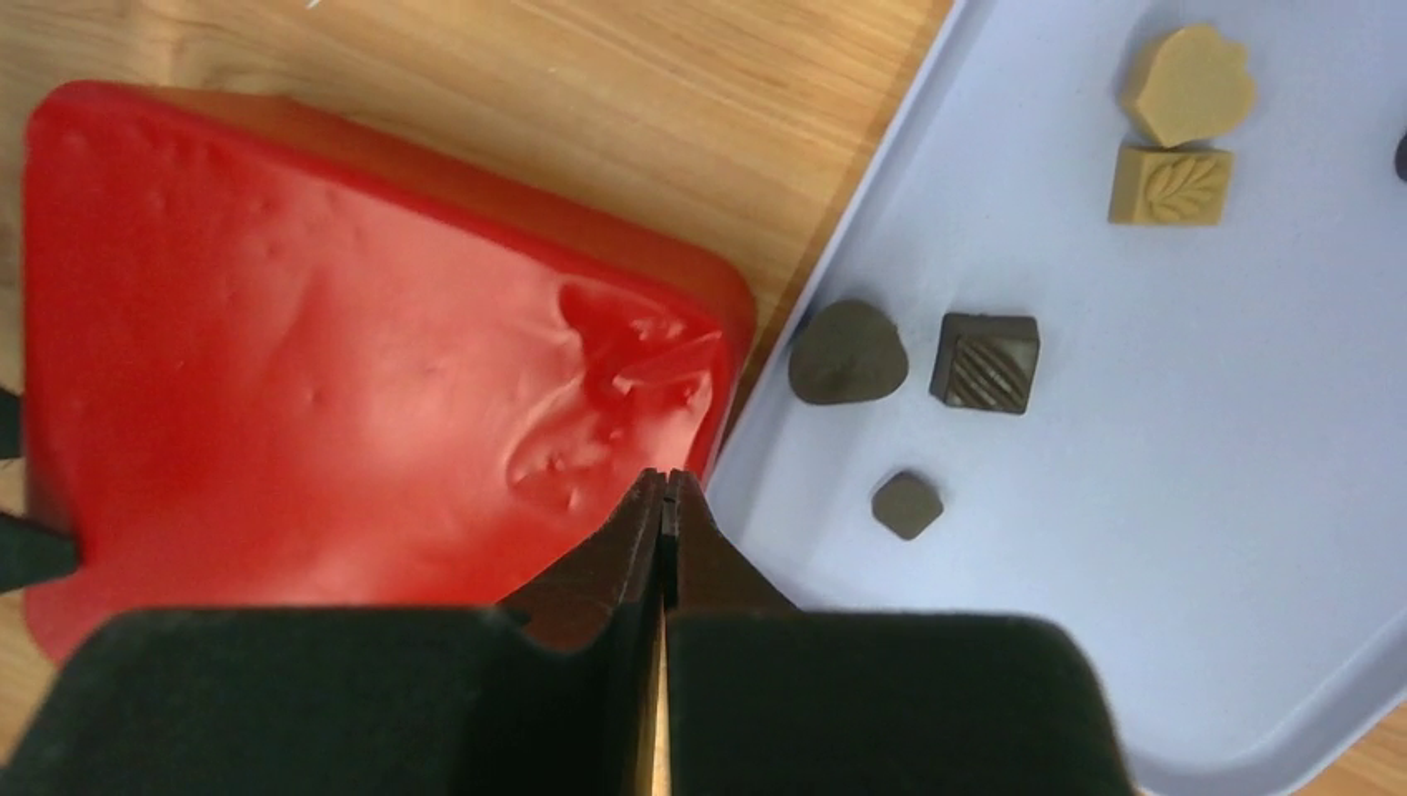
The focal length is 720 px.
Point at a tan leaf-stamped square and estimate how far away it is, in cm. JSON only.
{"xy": [1170, 183], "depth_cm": 17.7}
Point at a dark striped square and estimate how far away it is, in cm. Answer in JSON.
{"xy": [989, 344], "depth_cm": 19.9}
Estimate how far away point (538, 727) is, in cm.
4.4
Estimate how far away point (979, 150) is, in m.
0.20
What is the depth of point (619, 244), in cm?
18.5
